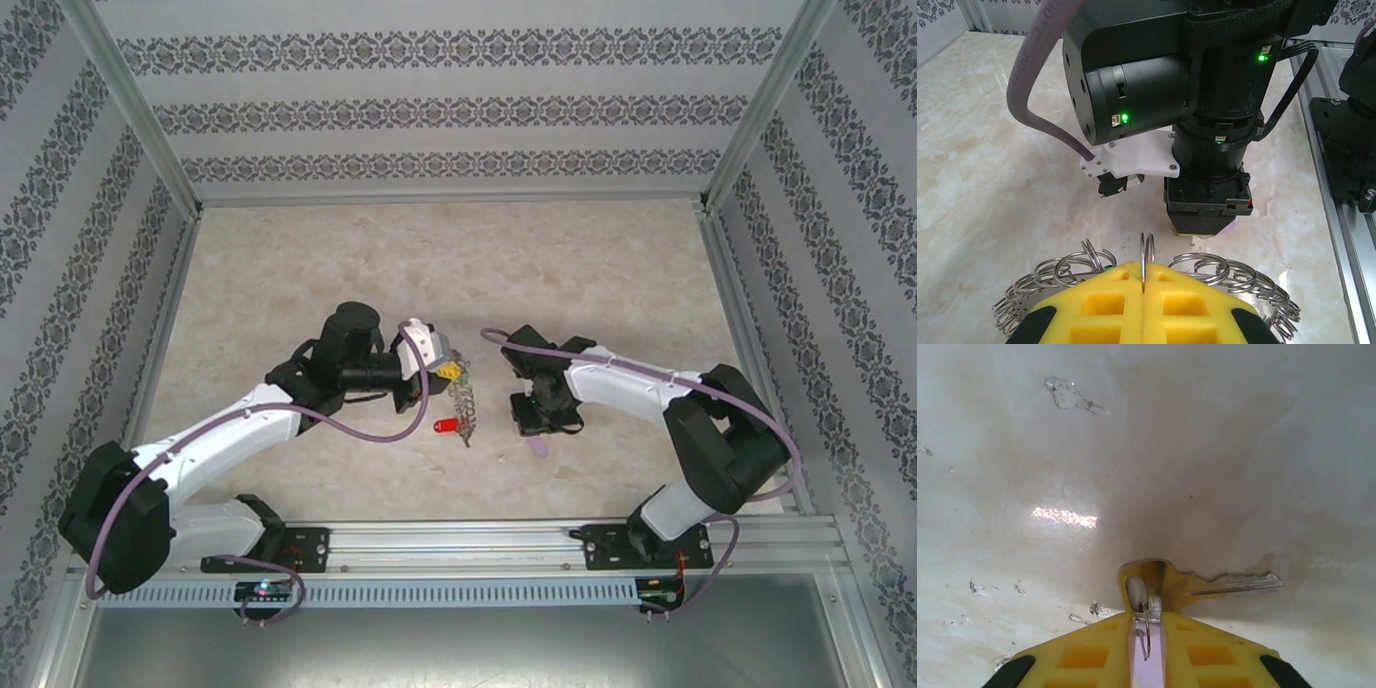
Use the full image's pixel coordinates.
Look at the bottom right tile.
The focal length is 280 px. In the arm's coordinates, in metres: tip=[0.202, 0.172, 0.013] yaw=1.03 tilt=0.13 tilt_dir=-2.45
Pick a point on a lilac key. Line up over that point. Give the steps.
Lilac key: at (1225, 584)
Spot straight below the gripper: (1150, 613)
Offset right in the image ~ 0.025 m
Offset up in the image ~ 0.013 m
Image right, in the arm's axes = (cos(yaw), sin(yaw)) = (cos(1.03), sin(1.03)) = (0.515, 0.857)
Image up, in the arm's axes = (-sin(yaw), cos(yaw)) = (-0.857, 0.515)
Move = offset right * image right + offset up * image up = 0.025 * (0.515, 0.857) + 0.013 * (-0.857, 0.515) = (0.002, 0.028) m
Goal = tip + move = (0.202, 0.172) + (0.002, 0.028) = (0.204, 0.200) m
Distance to move = sqrt(0.002**2 + 0.028**2) = 0.028 m
Lined up before the move (within 0.02 m)? 0.028 >= 0.02, so no
